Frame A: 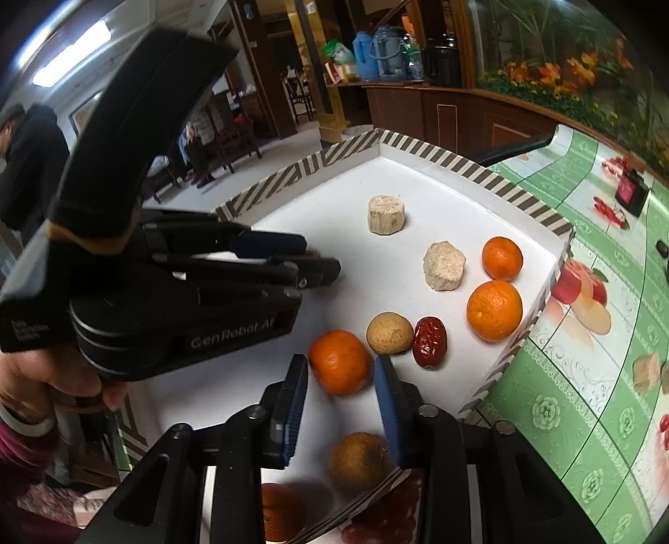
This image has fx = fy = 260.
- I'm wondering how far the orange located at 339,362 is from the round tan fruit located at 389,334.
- Approximately 3.0 cm
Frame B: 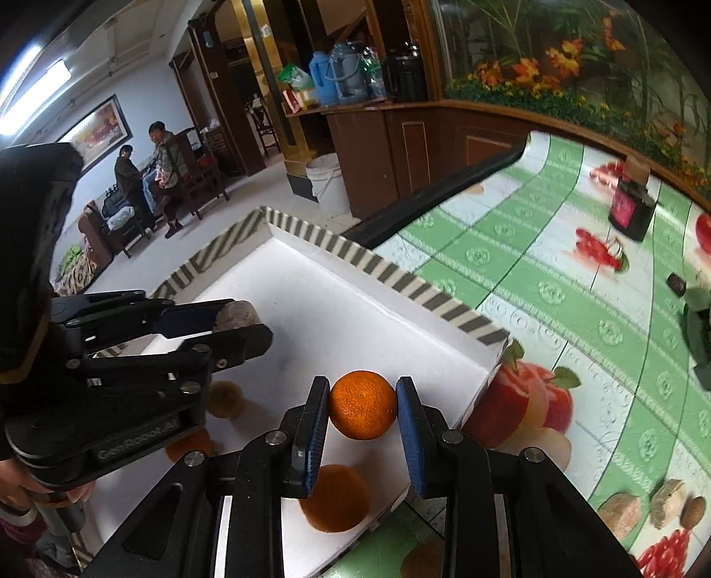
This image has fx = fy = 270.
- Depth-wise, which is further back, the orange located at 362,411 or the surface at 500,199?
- The surface at 500,199
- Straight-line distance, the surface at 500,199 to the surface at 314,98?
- Approximately 154.3 cm
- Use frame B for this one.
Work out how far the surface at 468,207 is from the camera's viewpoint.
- Approximately 25.6 cm
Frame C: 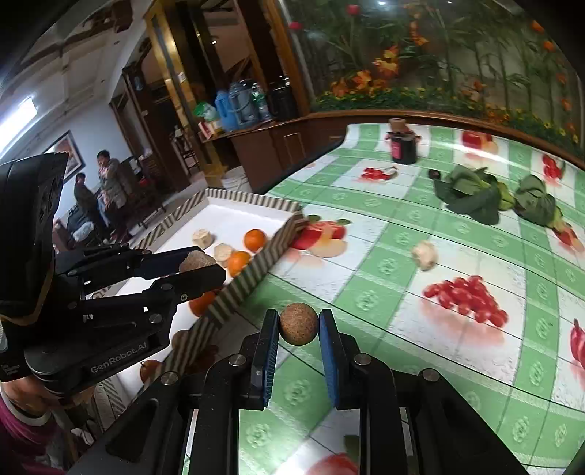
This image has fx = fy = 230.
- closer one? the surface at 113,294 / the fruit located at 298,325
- The fruit located at 298,325
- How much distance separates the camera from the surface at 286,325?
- Approximately 11.3 cm
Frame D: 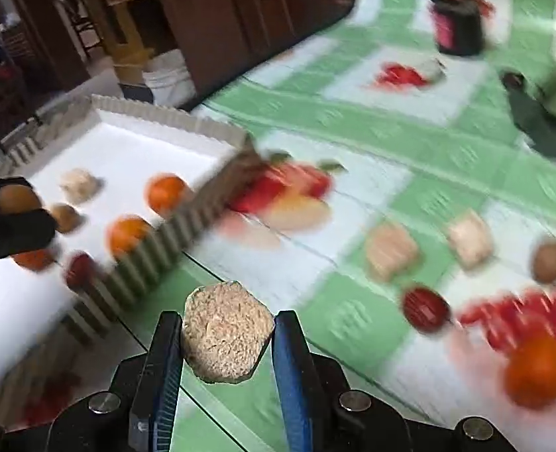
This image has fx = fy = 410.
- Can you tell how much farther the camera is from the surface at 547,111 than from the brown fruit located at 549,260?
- Approximately 8.3 cm
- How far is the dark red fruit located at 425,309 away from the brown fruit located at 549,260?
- Approximately 7.3 cm
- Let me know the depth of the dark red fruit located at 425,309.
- Approximately 18.0 cm
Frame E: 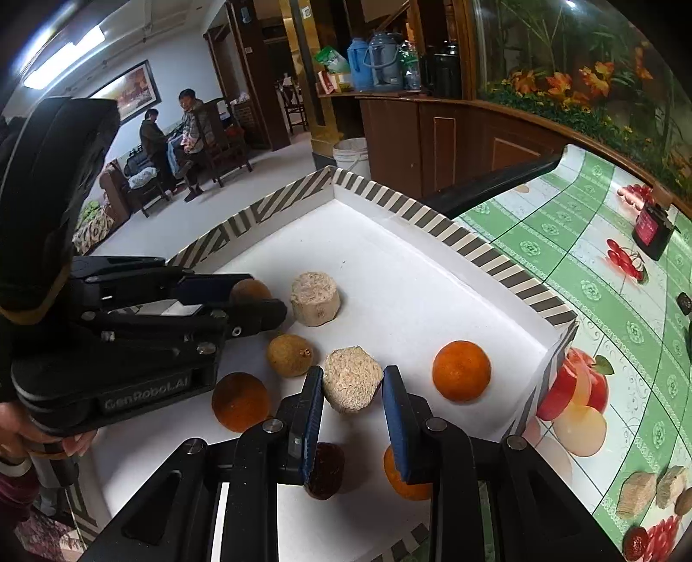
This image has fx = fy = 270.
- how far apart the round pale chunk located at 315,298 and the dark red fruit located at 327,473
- Approximately 9.4 cm
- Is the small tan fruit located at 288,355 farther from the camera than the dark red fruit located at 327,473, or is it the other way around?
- The small tan fruit
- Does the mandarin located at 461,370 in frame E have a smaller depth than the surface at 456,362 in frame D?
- Yes
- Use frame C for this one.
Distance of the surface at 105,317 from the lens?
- Approximately 8.2 cm
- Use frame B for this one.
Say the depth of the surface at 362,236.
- Approximately 24.3 cm
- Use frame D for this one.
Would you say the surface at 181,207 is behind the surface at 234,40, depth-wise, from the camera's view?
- No
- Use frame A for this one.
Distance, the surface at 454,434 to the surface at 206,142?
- Approximately 312.5 cm
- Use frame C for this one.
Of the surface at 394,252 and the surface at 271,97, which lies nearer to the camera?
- The surface at 394,252
